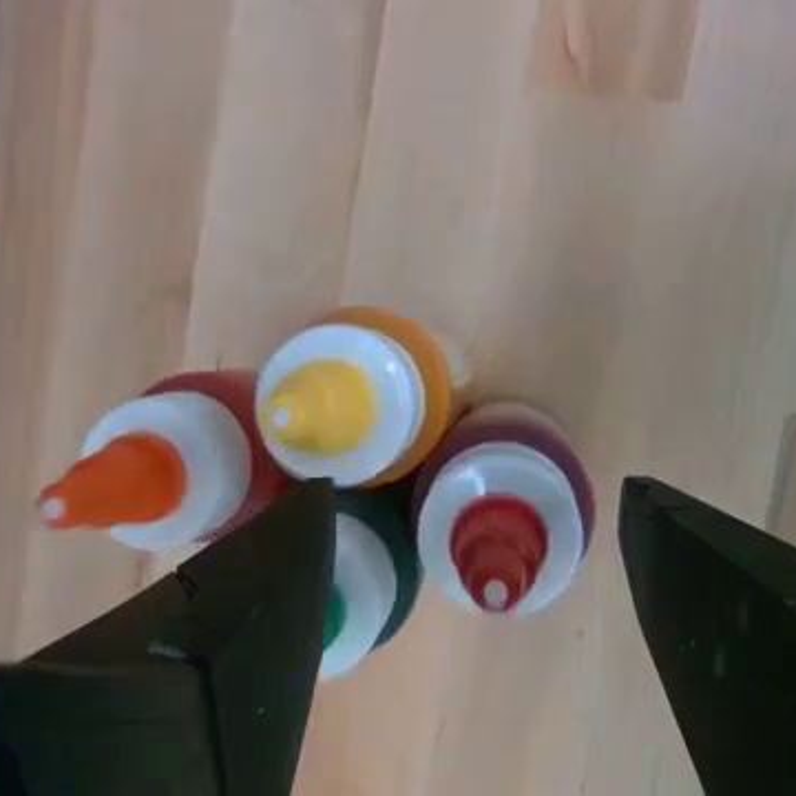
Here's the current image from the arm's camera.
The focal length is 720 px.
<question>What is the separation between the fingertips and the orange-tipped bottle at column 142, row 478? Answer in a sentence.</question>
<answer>The gap from the gripper tips to the orange-tipped bottle at column 142, row 478 is around 5.6 cm.</answer>
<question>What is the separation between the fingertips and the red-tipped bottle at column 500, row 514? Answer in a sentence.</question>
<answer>The gap from the gripper tips to the red-tipped bottle at column 500, row 514 is around 0.3 cm.</answer>
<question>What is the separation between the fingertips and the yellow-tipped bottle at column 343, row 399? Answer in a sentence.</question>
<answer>The gap from the gripper tips to the yellow-tipped bottle at column 343, row 399 is around 2.9 cm.</answer>
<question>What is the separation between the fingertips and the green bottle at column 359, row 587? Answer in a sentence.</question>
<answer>The gap from the gripper tips to the green bottle at column 359, row 587 is around 2.8 cm.</answer>
